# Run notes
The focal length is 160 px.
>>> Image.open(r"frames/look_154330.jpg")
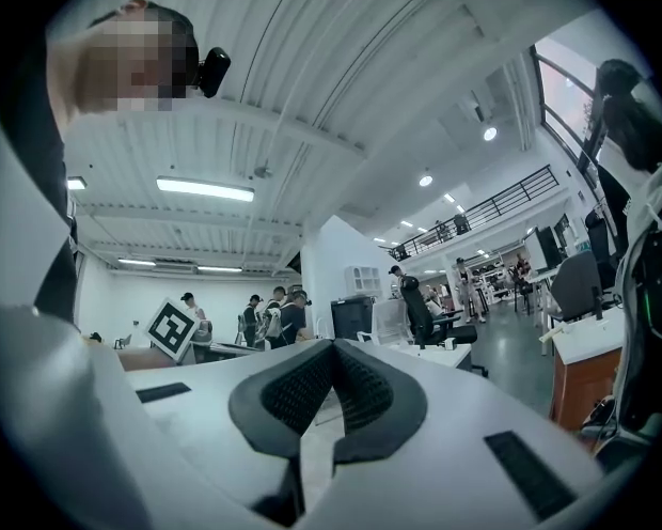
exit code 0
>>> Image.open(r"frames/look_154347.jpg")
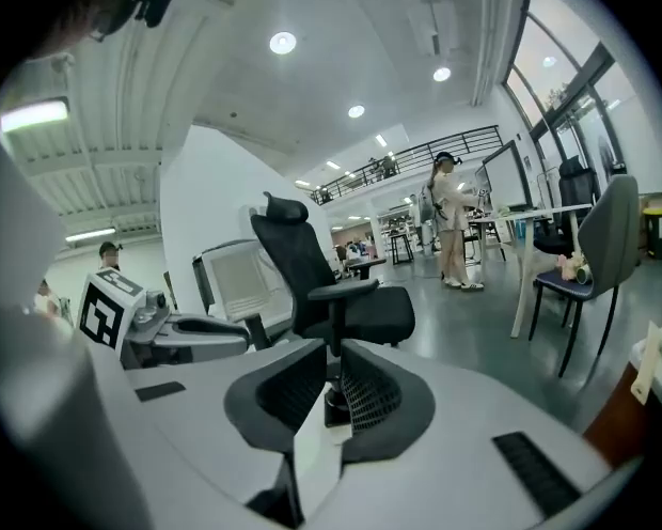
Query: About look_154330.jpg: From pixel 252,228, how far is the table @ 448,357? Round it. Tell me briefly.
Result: About 3.0m apart.
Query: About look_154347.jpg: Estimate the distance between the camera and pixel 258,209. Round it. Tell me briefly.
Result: Close to 2.8m.
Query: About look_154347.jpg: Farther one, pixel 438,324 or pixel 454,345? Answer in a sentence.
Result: I'd go with pixel 438,324.
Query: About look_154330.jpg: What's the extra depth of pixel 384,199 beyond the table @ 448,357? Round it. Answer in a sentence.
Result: The gap is 6.1m.
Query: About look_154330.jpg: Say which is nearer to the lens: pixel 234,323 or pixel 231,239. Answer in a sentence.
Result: Pixel 231,239 is the nearer one.
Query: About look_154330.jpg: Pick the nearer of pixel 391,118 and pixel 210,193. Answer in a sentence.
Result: Pixel 391,118 sits closer.
